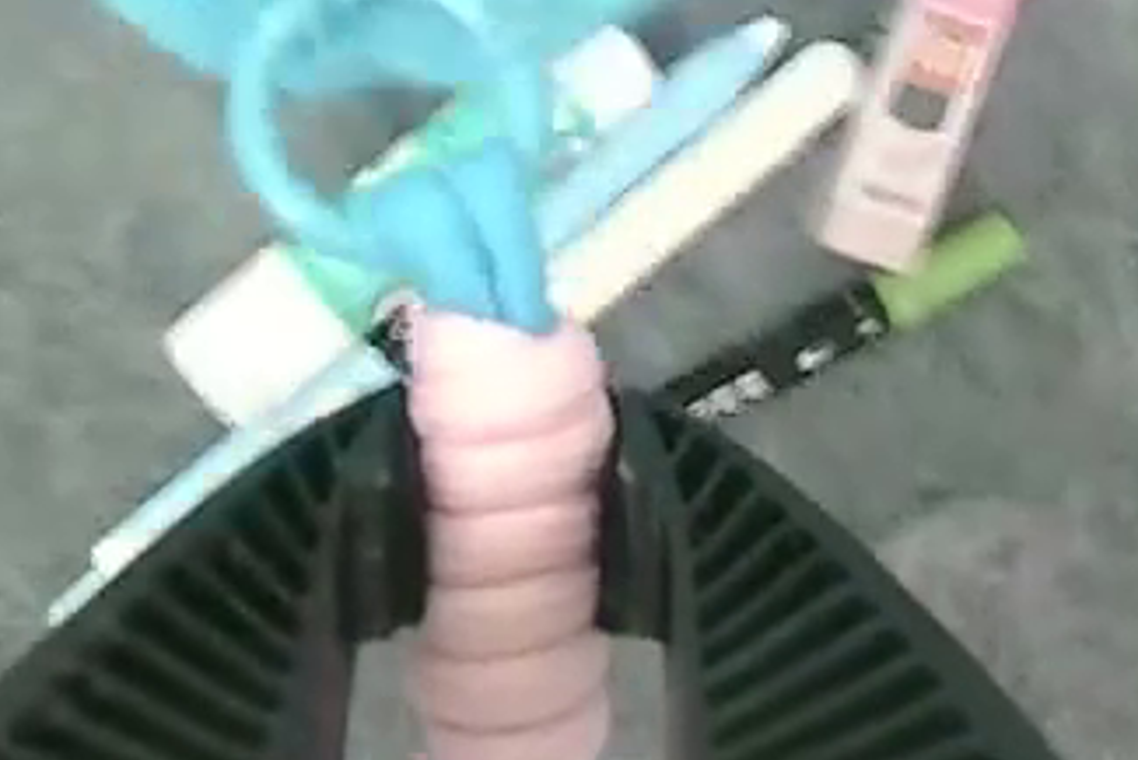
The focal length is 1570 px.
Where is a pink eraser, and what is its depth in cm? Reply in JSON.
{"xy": [950, 26], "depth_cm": 25.2}
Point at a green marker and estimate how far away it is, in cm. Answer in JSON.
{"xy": [880, 306], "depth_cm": 26.4}
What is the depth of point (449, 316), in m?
0.13
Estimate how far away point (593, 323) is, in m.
0.26
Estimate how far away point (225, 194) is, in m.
0.25
